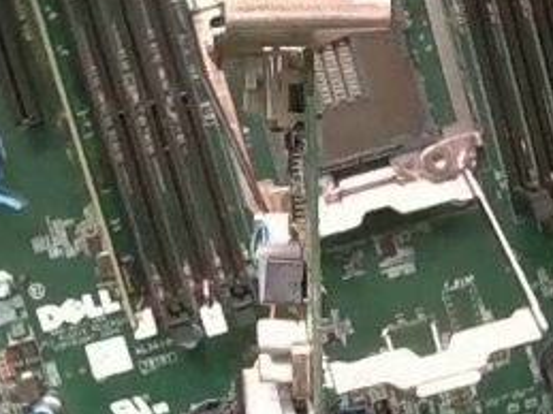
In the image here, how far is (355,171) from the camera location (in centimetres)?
26.5

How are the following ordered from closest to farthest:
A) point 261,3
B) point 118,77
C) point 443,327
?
point 261,3, point 118,77, point 443,327

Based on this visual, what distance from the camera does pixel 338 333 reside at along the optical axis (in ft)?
0.90

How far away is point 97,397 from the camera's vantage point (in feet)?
0.90

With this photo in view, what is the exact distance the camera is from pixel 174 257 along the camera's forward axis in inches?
10.34

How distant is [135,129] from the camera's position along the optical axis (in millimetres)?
260

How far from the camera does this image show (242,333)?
0.27m

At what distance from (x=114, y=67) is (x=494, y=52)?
117 millimetres

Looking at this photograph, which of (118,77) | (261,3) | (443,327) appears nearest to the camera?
(261,3)

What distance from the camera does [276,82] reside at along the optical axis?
14.2 centimetres

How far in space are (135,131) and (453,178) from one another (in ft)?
0.33

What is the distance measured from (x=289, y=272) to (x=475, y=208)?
0.459ft

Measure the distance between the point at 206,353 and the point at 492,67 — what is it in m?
0.13

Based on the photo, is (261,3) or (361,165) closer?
(261,3)

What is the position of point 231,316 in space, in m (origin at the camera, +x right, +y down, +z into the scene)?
(-0.014, 0.034, 0.263)

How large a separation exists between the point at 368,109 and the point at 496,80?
41mm

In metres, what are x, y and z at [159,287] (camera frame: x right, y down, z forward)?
(-0.036, 0.025, 0.258)

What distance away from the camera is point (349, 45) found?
0.26 metres

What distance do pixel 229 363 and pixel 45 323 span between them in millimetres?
61

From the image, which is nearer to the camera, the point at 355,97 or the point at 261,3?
the point at 261,3

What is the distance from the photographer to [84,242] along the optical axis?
26.7 centimetres

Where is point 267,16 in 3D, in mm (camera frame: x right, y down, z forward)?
(-1, -28, 123)
